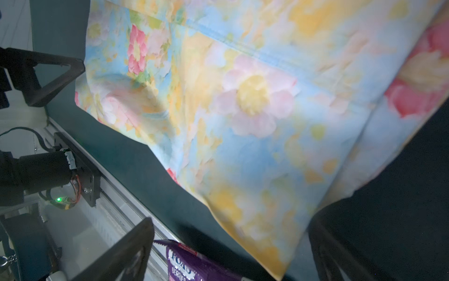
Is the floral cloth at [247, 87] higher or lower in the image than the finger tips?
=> higher
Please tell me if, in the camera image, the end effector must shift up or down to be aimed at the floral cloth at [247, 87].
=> up
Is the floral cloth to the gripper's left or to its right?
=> right
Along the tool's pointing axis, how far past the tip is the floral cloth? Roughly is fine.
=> approximately 4cm
